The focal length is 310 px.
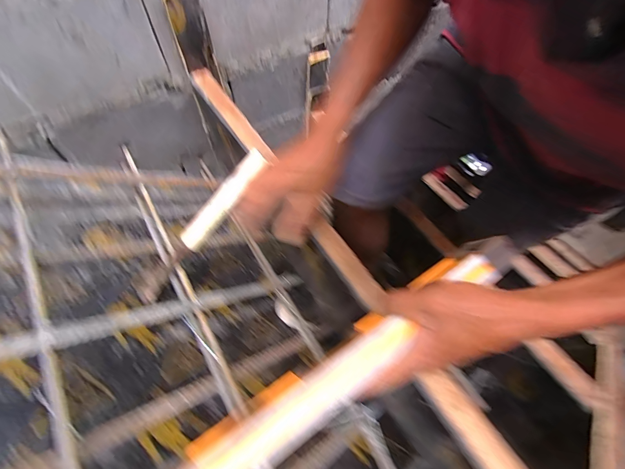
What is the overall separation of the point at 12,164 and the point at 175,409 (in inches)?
19.82

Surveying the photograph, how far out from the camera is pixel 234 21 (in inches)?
25.78

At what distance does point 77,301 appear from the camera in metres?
0.548

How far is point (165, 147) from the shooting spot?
0.792 m

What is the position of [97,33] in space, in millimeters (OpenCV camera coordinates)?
(-380, -356, 542)

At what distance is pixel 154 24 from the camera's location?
1.929 feet

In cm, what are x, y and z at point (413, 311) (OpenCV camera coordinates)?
(8.7, 6.6, 26.2)

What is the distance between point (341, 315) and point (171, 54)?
2.261 feet

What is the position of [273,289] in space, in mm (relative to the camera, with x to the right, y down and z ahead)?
(-88, 123, 689)

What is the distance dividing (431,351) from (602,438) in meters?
0.446

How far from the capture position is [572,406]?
2.066ft

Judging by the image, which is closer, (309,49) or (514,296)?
(514,296)

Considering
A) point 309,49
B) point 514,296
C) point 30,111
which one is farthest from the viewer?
point 309,49

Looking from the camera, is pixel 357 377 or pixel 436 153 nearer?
pixel 357 377

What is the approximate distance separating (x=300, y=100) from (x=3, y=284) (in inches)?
30.69

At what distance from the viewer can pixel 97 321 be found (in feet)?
1.426

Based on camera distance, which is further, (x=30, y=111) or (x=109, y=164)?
(x=109, y=164)

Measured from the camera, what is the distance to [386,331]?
26.9cm

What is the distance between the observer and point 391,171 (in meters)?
0.441

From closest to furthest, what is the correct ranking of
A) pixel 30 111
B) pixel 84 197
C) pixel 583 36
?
1. pixel 583 36
2. pixel 30 111
3. pixel 84 197

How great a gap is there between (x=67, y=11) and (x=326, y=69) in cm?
56.7

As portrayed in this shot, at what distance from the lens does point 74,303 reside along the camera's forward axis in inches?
21.37

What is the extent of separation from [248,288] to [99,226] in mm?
344
